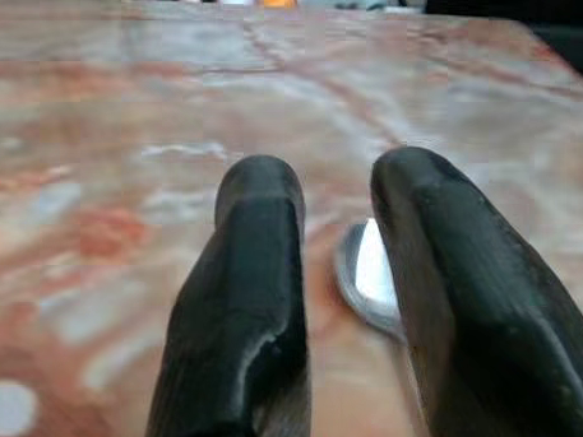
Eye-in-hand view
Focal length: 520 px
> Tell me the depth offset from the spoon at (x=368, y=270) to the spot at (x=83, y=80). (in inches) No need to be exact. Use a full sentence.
Behind the spoon at (x=368, y=270), at a greater camera distance, sits the spot at (x=83, y=80), by 10 inches.
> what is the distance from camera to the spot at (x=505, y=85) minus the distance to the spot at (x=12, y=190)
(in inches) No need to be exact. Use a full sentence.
Subtracting the depth of the spot at (x=12, y=190) from that of the spot at (x=505, y=85) gives 8 inches.
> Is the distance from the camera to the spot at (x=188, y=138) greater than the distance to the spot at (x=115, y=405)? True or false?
true
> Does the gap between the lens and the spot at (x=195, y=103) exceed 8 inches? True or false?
true
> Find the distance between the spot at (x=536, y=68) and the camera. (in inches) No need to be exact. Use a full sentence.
The z-distance from the camera to the spot at (x=536, y=68) is 22 inches.
